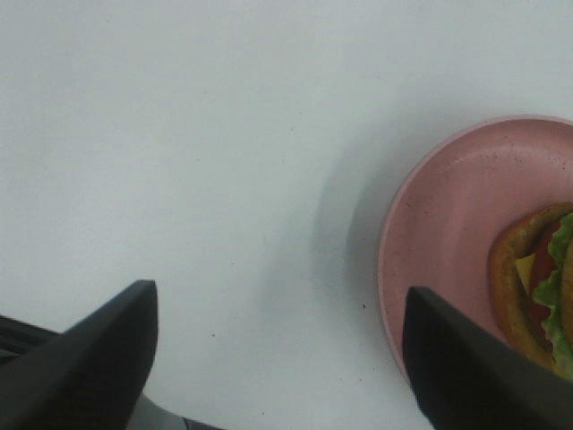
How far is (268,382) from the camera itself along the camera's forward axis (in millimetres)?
273

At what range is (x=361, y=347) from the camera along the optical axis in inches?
11.02

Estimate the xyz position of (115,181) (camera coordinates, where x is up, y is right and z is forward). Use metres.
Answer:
(0.010, -0.106, 0.276)

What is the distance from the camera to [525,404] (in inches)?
2.81

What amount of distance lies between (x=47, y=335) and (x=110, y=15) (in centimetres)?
19.6

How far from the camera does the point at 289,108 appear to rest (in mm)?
290

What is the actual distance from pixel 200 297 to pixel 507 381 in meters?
0.219

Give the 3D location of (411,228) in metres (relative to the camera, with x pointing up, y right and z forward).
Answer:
(-0.019, 0.075, 0.269)

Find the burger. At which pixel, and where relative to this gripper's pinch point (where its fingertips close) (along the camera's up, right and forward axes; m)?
[537,287], offset (-0.005, 0.119, 0.106)

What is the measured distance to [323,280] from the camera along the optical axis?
0.282 metres

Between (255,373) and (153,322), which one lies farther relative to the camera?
(255,373)

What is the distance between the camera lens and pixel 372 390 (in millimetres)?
277

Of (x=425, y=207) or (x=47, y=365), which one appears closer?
(x=47, y=365)

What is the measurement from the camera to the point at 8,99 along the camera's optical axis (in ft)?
0.893

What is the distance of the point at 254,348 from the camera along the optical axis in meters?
0.275

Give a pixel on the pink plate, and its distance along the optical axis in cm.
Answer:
(440, 225), 27.6 cm

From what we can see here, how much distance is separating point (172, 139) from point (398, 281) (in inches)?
6.42

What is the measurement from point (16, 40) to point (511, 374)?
1.011 ft

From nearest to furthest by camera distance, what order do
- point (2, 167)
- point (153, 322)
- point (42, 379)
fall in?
point (42, 379) → point (153, 322) → point (2, 167)
